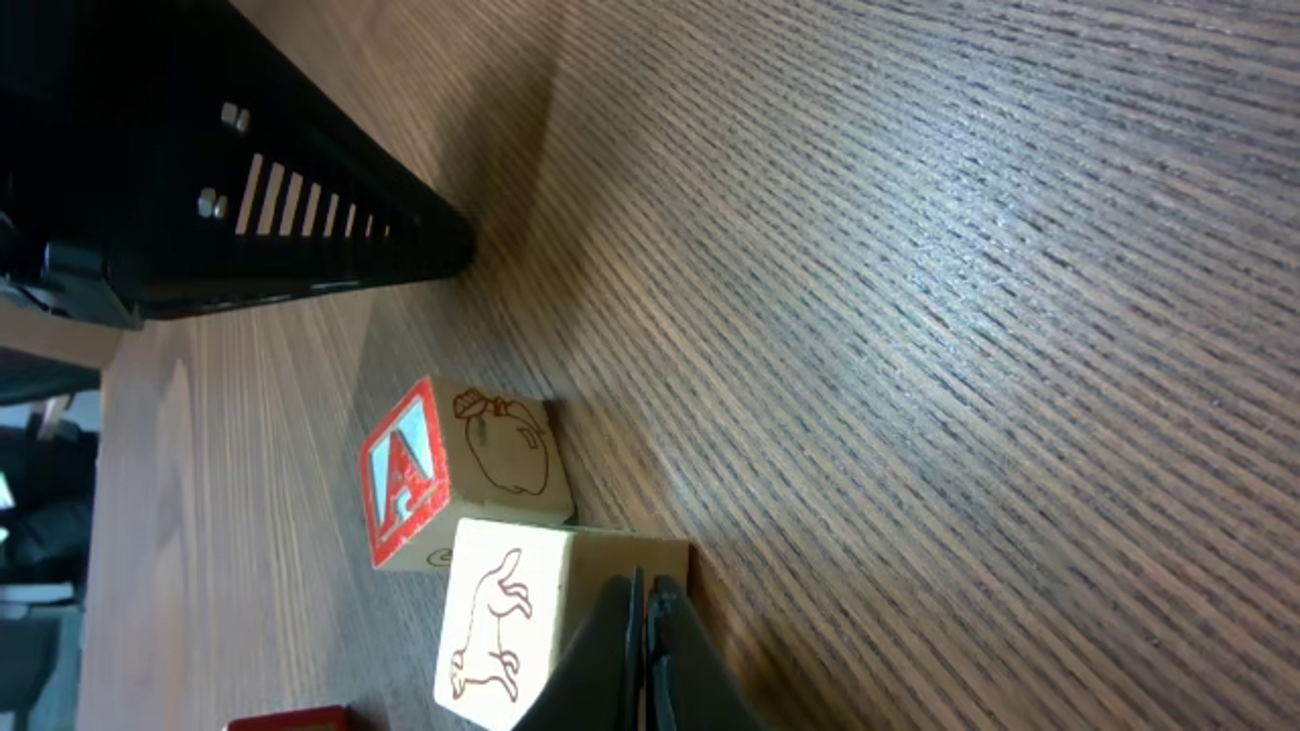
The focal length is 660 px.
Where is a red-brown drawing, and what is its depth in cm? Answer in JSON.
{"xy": [484, 662], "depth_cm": 9.8}
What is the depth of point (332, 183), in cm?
16.5
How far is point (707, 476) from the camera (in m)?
0.116
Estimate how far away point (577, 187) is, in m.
0.161
